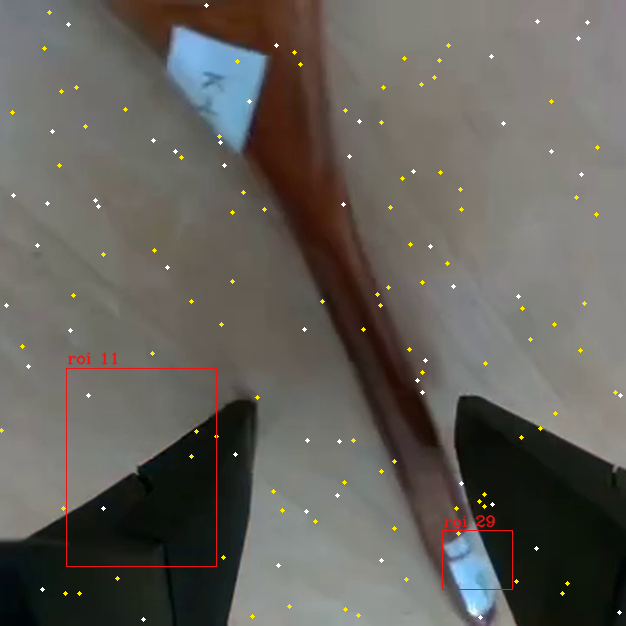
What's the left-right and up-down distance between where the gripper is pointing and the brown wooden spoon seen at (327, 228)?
left by 0.5 cm / up by 3.8 cm

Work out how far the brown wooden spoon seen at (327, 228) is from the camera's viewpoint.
8.8 cm

